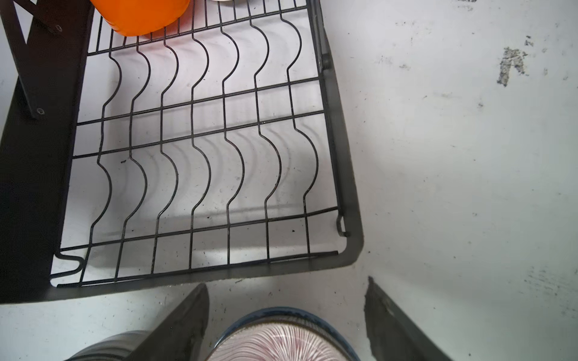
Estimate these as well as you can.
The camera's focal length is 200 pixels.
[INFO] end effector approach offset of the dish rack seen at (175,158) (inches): 5
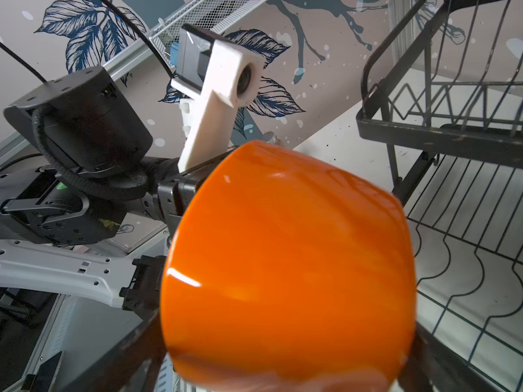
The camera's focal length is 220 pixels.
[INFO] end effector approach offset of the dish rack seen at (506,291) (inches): 4
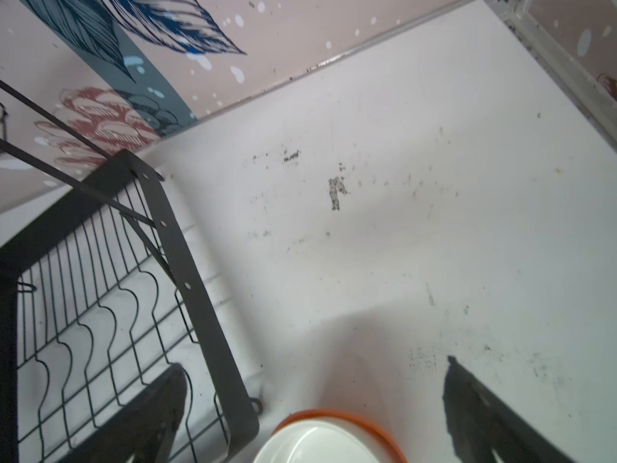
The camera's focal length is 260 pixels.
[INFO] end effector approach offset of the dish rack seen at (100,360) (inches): 6
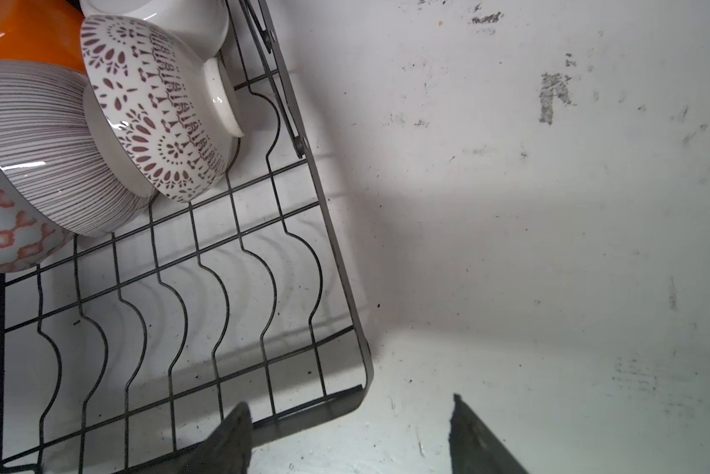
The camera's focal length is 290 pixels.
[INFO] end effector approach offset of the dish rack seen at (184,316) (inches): 5
